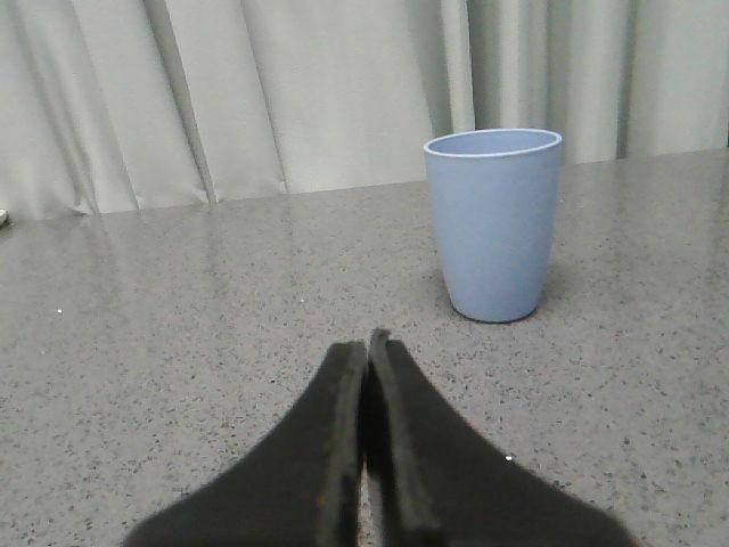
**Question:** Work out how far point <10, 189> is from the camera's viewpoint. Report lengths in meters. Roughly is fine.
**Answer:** ~0.68 m

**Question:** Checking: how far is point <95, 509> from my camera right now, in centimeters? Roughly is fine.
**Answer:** ~23 cm

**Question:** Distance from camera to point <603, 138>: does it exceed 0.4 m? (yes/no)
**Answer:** yes

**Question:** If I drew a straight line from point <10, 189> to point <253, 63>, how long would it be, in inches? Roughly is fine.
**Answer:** ~13 in

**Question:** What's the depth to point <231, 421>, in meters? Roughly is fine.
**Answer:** ~0.27 m

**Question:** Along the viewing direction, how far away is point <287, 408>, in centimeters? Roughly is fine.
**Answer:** ~28 cm

